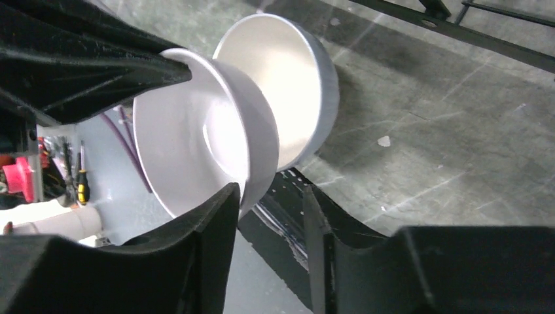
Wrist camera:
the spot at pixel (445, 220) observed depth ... 20.3 cm
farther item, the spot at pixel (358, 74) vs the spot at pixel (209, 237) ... The spot at pixel (358, 74)
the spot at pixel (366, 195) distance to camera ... 23.9 cm
